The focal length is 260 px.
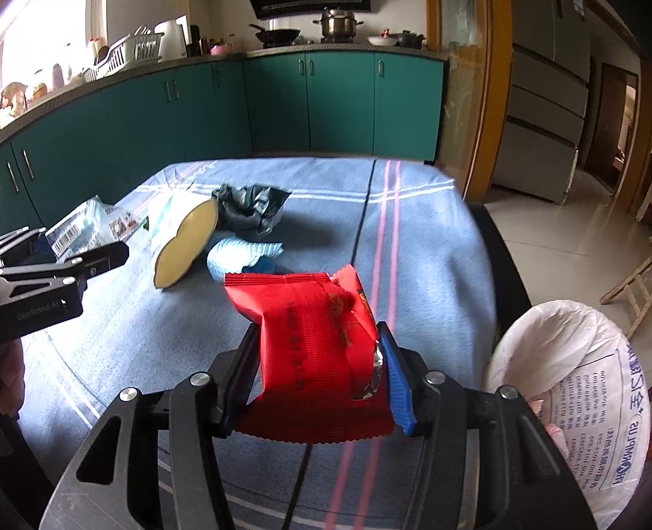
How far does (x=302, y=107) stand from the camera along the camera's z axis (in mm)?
1440

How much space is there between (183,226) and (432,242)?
215 millimetres

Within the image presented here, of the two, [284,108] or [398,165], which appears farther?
[284,108]

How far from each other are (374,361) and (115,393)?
18.0 centimetres

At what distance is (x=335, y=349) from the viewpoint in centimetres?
9.8

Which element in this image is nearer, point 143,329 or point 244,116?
point 143,329

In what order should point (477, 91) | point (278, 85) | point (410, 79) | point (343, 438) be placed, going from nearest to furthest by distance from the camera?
point (343, 438), point (477, 91), point (410, 79), point (278, 85)

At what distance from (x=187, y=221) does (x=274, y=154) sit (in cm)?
169.5

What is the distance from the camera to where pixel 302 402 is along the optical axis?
3.33 inches

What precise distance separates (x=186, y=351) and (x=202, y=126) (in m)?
1.305

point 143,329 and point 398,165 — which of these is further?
point 398,165

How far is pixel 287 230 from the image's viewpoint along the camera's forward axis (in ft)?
0.832

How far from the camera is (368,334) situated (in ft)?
0.353

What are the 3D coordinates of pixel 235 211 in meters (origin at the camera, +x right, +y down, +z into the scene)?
(-0.080, -0.048, 0.220)

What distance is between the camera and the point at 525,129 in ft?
3.491

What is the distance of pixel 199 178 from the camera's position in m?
0.367

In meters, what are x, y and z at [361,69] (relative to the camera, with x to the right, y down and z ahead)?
(0.217, -1.157, 1.218)

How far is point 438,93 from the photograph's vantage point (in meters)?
1.226

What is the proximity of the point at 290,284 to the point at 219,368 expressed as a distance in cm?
5.4

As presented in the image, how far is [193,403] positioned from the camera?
2.36 inches

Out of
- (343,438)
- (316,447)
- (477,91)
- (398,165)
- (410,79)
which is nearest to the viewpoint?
(343,438)

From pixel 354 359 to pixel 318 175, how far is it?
11.68 inches

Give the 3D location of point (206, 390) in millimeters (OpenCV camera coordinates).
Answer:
(-37, 39, 68)
